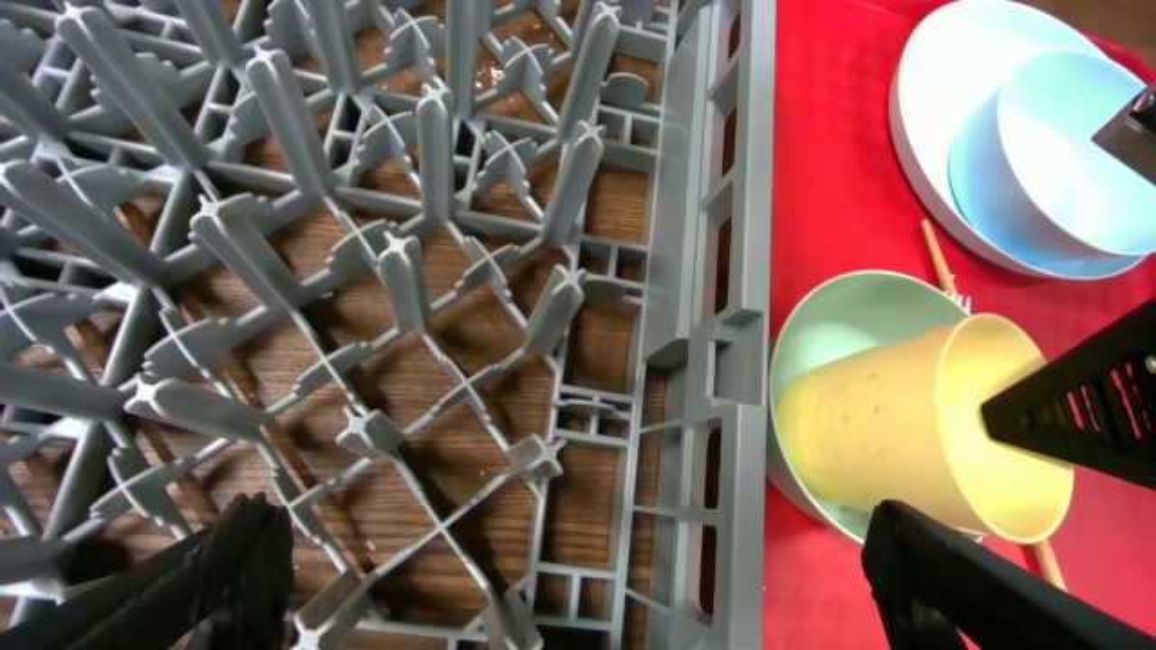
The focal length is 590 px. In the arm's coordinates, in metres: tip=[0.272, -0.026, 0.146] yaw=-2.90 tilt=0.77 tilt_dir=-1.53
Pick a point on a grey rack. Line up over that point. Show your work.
Grey rack: pixel (111, 64)
Where the gripper would land: (502, 513)
Offset right in the picture ≈ -0.135 m
Offset up in the picture ≈ 0.137 m
Picture right, in the arm's axes = (cos(yaw), sin(yaw)) = (cos(-2.90), sin(-2.90)) = (-0.971, -0.239)
Picture up, in the arm's axes = (-sin(yaw), cos(yaw)) = (0.239, -0.971)
Move = offset right × picture right + offset up × picture up = -0.135 × (-0.971, -0.239) + 0.137 × (0.239, -0.971) = (0.164, -0.101) m
New position = tip + move = (0.272, -0.026) + (0.164, -0.101) = (0.436, -0.127) m
Distance to move = √(0.164² + (-0.101)²) = 0.193 m
Lined up already (within 0.02 m)? 0.193 ≥ 0.02, so no
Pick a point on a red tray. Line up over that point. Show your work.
Red tray: pixel (849, 210)
Where the gripper would land: (502, 513)
Offset right in the picture ≈ 0.184 m
Offset up in the picture ≈ 0.160 m
Picture right, in the arm's axes = (cos(yaw), sin(yaw)) = (cos(-2.90), sin(-2.90)) = (-0.971, -0.239)
Picture up, in the arm's axes = (-sin(yaw), cos(yaw)) = (0.239, -0.971)
Move = offset right × picture right + offset up × picture up = 0.184 × (-0.971, -0.239) + 0.160 × (0.239, -0.971) = (-0.140, -0.199) m
New position = tip + move = (0.272, -0.026) + (-0.140, -0.199) = (0.132, -0.225) m
Distance to move = √((-0.140)² + (-0.199)²) = 0.243 m
Lined up already (within 0.02 m)? 0.243 ≥ 0.02, so no
